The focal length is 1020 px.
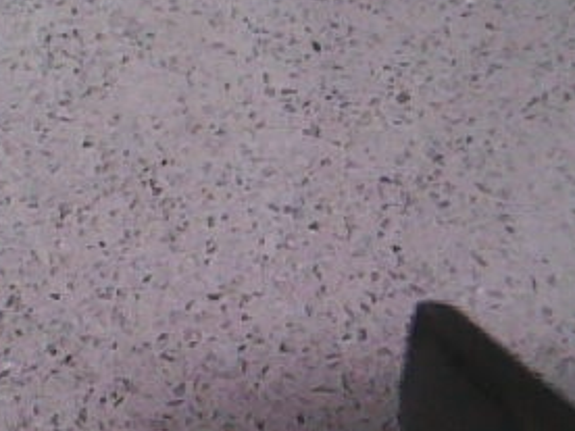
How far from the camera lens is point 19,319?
0.789 ft

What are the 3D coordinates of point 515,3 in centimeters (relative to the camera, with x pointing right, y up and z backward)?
(6.1, 5.8, -28.3)

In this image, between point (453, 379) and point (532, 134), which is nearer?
point (453, 379)

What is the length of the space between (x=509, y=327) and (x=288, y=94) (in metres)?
0.078

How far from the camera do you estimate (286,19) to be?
278 mm

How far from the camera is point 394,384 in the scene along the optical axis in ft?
0.787

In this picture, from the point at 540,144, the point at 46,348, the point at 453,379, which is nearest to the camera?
the point at 453,379

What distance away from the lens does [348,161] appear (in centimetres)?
26.2

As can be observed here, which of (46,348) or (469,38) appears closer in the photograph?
(46,348)

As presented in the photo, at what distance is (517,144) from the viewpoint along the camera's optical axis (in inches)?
10.47

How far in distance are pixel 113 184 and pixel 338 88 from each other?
0.210ft

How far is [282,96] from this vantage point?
268mm

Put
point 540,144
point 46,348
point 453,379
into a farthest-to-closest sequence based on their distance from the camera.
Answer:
point 540,144 > point 46,348 > point 453,379

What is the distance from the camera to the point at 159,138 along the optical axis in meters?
0.261

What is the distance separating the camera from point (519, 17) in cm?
28.1

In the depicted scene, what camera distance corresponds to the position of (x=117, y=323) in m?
0.241

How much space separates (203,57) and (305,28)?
0.029m

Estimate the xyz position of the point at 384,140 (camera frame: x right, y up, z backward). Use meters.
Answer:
(0.024, 0.019, -0.264)

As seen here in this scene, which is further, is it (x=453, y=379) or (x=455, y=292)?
(x=455, y=292)

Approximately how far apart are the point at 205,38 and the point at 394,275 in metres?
0.081

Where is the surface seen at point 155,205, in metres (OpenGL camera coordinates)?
(-0.033, 0.002, -0.254)

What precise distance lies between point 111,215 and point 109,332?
0.097 ft

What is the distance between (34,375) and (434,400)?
14.8cm
